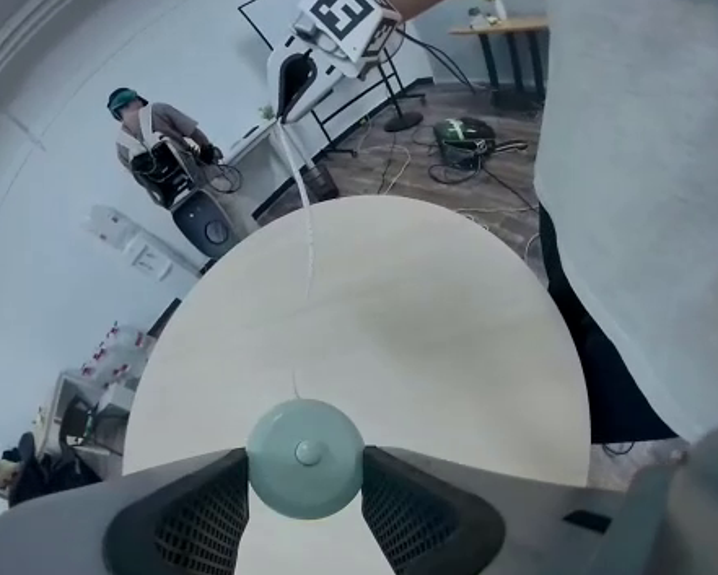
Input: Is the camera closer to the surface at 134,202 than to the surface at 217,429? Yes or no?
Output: No
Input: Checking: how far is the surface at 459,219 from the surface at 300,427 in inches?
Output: 17.3 inches
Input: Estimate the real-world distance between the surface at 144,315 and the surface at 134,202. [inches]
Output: 49.1 inches
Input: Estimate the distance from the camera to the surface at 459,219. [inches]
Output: 17.2 inches
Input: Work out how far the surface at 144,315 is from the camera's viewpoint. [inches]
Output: 82.1 inches
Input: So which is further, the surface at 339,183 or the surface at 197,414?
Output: The surface at 339,183
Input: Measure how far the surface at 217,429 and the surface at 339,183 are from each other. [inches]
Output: 93.0 inches
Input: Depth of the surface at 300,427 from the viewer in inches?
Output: 3.3 inches
